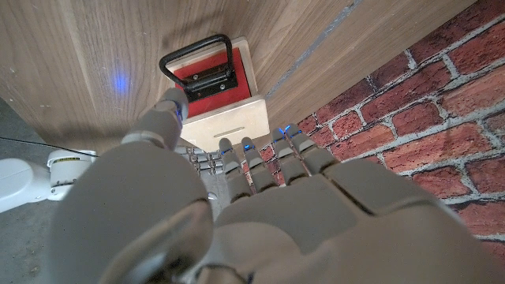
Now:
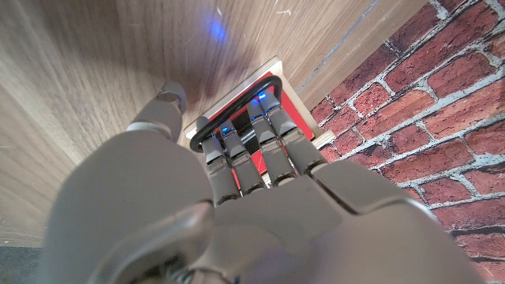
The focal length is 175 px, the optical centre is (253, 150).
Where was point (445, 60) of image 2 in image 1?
[408, 103]
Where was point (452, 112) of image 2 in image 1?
[406, 151]
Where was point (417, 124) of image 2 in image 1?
[378, 156]
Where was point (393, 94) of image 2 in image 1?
[364, 124]
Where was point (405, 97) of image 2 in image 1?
[373, 129]
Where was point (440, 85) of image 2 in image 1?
[401, 125]
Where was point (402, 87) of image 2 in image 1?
[372, 119]
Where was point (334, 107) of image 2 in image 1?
[316, 125]
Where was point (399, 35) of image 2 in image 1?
[378, 74]
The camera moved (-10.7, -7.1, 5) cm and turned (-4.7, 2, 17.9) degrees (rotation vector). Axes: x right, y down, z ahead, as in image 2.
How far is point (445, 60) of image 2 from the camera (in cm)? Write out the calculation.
In image 1: (408, 103)
Lens distortion: small, but non-square pixels can throw off triangulation
Estimated depth: about 38.4 cm
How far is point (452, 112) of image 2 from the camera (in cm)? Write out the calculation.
In image 1: (406, 151)
Lens distortion: small
Corrected for the turn = (406, 151) rotated by (4.7, -2, -17.9) degrees = (388, 92)
Shift in x = 388 - 452 = -64 px
Pixels from centre = 388 - 253 = 135 px
Depth = (focal length * move right - pixels from centre * move ahead) / shift = (175 * (-10.7) - 135 * 5) / (-64) = (-1872.5 - 675) / (-64) = -2547.5 / (-64) = 39.8 cm
